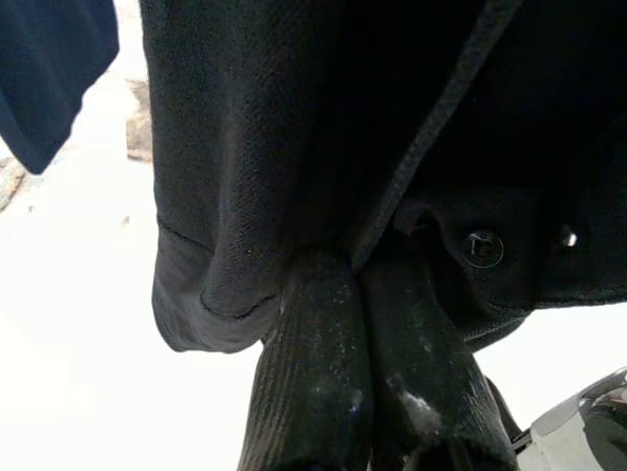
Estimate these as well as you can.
Need to know how much deeper the surface at (133, 97) is than the surface at (533, 224). Give it in m.
Answer: 0.78
Checking: how far is the surface at (287, 248) from the surface at (133, 97)? Give it in m.
Answer: 0.90
How far is the surface at (467, 352) from where the picture was taken? Give it in m.
Answer: 0.06
